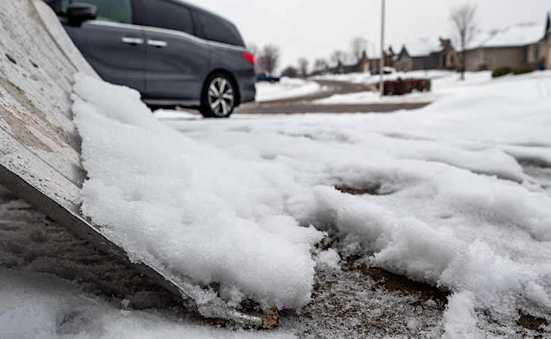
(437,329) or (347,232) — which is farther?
(347,232)

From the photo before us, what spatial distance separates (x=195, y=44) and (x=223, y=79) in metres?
0.61

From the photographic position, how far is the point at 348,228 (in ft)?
4.52

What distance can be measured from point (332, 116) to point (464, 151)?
3094 mm

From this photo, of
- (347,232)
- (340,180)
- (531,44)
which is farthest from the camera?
(531,44)

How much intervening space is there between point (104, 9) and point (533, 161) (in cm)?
401

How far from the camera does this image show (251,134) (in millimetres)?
3100

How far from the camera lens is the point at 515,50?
4118 centimetres

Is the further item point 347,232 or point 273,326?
point 347,232

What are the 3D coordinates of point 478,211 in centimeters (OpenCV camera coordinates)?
(73, 15, 145)

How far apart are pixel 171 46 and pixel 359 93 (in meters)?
18.3

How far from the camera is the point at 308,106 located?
37.7 feet

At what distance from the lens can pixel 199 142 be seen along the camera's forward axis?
2.31 metres

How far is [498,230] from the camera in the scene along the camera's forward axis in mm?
1330

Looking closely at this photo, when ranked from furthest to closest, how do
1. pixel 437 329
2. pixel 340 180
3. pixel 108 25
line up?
1. pixel 108 25
2. pixel 340 180
3. pixel 437 329

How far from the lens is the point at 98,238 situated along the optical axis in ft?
2.88

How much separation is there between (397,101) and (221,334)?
556 inches

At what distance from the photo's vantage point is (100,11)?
4072 mm

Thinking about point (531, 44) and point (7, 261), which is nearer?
point (7, 261)

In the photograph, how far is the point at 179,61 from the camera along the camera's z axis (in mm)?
4476

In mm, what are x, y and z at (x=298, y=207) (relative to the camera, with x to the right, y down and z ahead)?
(83, 139, 1475)

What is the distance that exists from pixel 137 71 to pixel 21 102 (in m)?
3.21

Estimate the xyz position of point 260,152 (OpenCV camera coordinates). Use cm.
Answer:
(-9, -10, 236)
